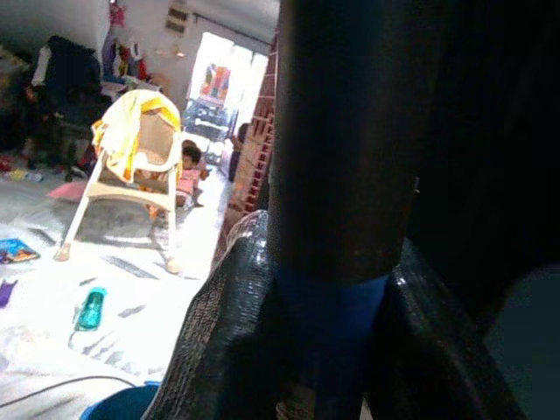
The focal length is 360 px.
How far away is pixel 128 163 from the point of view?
5.791ft

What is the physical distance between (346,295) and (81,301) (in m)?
1.613

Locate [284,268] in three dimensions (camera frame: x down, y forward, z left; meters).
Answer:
(0.011, 0.061, -0.001)

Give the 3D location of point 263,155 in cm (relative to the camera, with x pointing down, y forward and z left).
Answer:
(-11.1, 79.0, 3.8)

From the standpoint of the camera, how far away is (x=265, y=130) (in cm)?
81.9

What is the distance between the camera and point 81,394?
1.037m

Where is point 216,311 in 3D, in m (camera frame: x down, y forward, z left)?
(0.017, 0.058, 0.011)

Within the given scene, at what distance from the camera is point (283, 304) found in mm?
62

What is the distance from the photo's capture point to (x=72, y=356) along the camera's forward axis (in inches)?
45.30

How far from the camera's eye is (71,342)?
120.4cm

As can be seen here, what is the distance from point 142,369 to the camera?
3.877ft

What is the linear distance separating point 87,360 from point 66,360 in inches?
2.35

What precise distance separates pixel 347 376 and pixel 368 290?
0.018 m

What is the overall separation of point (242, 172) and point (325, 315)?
0.819 metres

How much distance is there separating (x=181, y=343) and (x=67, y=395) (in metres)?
1.238

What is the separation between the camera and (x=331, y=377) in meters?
0.065

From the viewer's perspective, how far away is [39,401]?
98.4 cm
